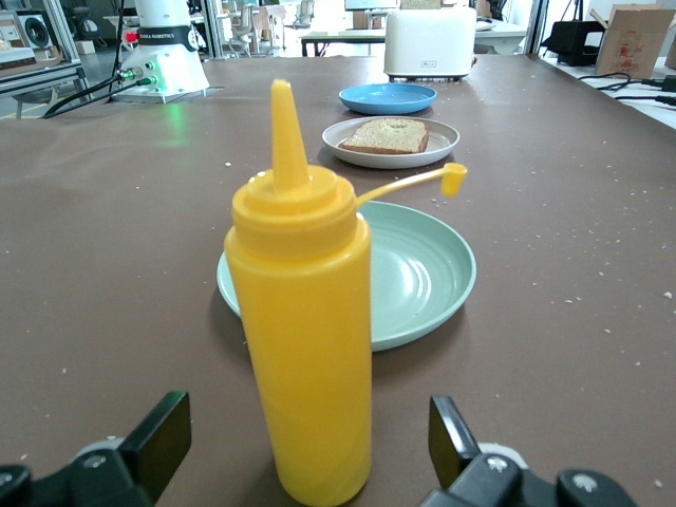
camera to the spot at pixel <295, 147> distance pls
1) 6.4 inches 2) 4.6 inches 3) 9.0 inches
2
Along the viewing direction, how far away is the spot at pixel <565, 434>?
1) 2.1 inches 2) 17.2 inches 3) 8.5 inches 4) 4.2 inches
3
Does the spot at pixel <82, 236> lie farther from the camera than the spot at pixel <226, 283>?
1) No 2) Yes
2
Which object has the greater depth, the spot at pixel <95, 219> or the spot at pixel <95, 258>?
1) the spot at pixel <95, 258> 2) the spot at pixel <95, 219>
2
